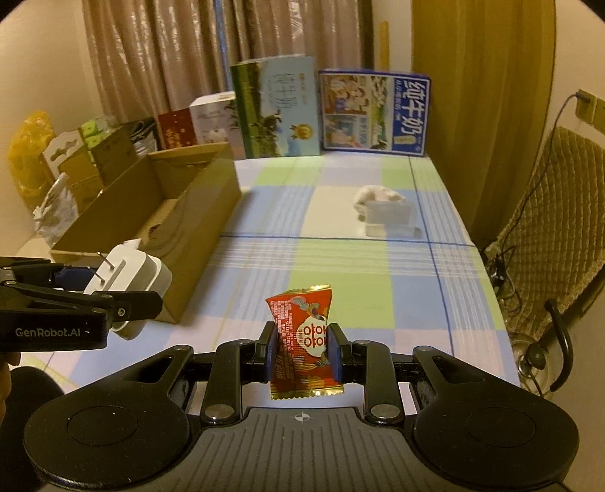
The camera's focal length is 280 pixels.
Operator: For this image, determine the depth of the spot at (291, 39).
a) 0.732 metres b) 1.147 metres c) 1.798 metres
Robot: b
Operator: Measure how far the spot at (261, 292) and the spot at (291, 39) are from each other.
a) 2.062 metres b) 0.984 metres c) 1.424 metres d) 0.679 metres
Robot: c
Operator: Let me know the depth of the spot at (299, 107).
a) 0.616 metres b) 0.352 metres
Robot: a
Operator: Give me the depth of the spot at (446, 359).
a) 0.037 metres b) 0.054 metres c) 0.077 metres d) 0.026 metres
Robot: c
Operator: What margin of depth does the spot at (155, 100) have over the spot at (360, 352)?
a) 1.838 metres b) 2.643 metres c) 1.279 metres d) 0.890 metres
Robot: c
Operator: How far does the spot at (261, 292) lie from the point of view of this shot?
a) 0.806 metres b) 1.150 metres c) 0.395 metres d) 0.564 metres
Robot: c
